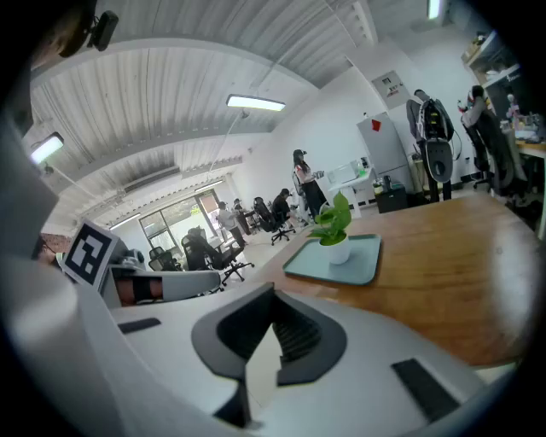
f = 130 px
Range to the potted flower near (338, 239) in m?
0.38

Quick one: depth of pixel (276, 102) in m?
1.87

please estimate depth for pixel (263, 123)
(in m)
2.99

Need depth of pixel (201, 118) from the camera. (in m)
1.88

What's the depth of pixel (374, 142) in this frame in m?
1.48

